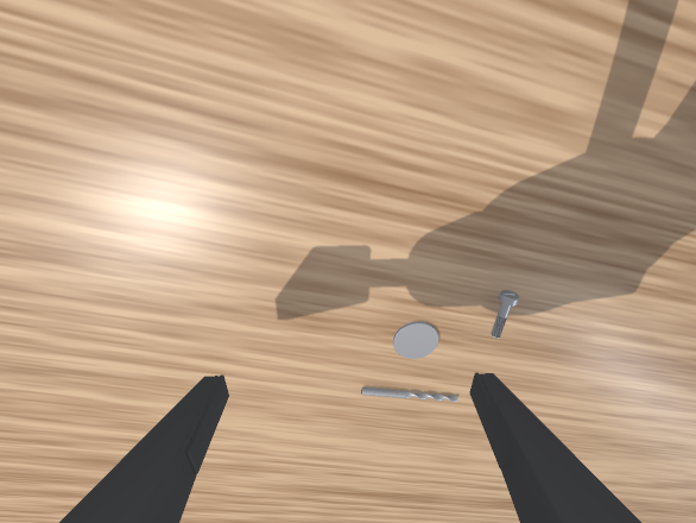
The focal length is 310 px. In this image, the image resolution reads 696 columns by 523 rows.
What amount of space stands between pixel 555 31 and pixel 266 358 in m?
0.195

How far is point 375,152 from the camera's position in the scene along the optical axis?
0.128 meters

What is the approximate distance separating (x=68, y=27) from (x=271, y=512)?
317 millimetres

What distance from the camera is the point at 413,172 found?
132mm

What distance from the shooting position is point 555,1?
0.348 ft

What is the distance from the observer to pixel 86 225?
139 millimetres

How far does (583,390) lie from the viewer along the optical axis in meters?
0.198

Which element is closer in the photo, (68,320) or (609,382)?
(68,320)

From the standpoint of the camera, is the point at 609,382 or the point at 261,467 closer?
the point at 609,382

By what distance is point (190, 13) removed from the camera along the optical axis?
106 mm

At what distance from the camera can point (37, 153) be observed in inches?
4.92

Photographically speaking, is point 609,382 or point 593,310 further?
point 609,382

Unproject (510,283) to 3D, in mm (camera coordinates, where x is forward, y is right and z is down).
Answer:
(159, 85, 11)

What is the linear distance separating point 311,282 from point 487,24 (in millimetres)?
125

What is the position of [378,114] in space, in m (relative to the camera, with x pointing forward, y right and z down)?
(0.121, 0.012, -0.058)

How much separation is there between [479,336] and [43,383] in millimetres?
248

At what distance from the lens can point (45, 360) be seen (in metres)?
0.173
